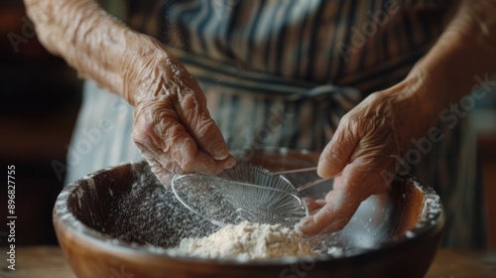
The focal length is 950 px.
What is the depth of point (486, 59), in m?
1.22
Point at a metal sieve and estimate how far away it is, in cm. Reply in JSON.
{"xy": [243, 195], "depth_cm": 103.9}
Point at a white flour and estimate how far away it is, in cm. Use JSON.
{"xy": [248, 243], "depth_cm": 91.0}
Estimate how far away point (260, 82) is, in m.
1.22
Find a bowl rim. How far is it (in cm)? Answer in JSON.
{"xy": [151, 251], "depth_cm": 80.9}
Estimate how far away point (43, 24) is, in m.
1.25
